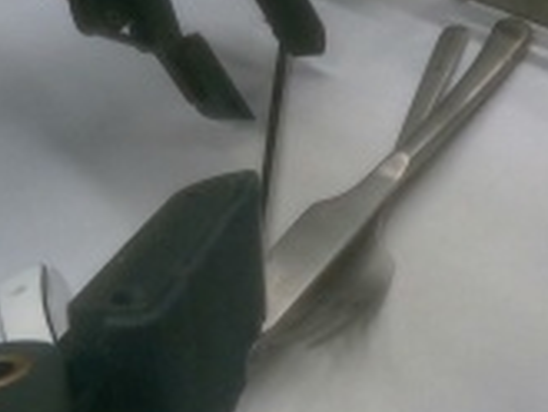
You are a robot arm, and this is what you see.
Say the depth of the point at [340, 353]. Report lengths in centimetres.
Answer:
22
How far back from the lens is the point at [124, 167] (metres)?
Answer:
0.32
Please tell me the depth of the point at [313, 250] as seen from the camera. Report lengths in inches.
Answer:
9
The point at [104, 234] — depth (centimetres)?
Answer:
29
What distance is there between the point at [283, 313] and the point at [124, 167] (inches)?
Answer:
5
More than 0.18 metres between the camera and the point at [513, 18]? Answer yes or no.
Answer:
Yes.
